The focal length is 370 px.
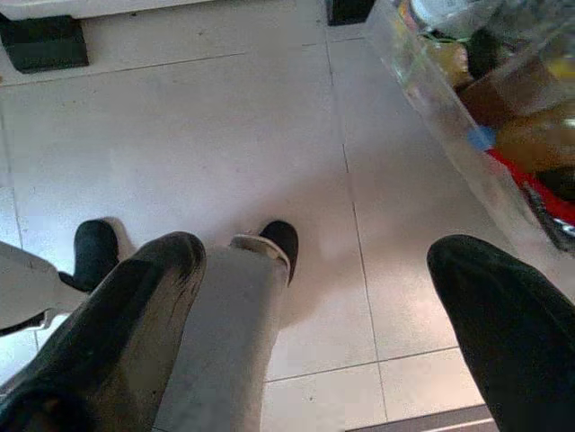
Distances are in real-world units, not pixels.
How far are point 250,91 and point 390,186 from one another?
0.970ft

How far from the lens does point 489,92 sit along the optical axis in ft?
1.49

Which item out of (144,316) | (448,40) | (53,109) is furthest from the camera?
(53,109)

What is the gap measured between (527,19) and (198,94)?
47.6 centimetres

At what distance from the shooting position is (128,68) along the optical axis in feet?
2.03

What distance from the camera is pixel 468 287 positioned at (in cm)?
8.3

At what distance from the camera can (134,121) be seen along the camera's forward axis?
2.045 feet

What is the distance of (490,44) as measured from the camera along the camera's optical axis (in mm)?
448

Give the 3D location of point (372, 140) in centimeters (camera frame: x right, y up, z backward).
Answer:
(14.8, 12.3, -63.8)

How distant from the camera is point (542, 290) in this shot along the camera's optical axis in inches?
2.66

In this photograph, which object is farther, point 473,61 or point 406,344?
point 406,344

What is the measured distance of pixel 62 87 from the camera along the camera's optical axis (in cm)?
61.5

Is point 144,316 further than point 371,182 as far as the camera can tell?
No

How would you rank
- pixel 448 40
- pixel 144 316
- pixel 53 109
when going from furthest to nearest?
pixel 53 109, pixel 448 40, pixel 144 316

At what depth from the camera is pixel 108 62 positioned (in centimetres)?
61.7

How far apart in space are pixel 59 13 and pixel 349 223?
1.936 feet

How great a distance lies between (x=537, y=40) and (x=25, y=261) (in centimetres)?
57.8

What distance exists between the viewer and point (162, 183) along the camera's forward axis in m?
0.63

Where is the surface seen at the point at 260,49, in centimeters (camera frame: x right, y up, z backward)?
(-4.7, 28.1, -62.9)

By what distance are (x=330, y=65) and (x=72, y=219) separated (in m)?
0.52

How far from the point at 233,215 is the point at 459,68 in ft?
1.33

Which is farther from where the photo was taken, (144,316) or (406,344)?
(406,344)

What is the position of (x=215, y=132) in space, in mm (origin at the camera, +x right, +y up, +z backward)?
(-126, 136, -630)
